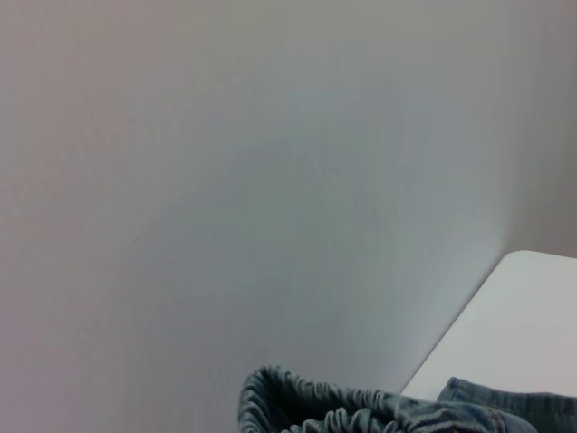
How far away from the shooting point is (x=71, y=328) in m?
0.282

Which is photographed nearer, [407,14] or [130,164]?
[130,164]

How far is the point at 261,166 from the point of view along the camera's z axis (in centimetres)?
35.9

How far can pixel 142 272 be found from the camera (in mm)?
306

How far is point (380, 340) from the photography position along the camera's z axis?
0.546 m

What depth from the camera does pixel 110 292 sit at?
0.294 m

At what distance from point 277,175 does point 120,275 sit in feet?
0.423

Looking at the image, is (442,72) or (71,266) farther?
(442,72)

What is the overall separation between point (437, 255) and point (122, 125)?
0.422 metres

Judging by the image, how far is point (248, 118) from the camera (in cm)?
33.5

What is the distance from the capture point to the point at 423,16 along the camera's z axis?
46.7 centimetres

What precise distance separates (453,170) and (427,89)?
0.114m

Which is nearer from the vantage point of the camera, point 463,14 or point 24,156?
point 24,156

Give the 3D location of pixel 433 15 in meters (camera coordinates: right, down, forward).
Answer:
(0.124, -0.172, 0.478)

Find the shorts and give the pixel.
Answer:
(315, 408)

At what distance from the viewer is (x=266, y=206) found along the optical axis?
14.71 inches

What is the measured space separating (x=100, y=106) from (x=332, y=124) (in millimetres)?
193

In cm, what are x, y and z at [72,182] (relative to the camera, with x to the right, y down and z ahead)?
(-10.2, -1.6, 26.1)
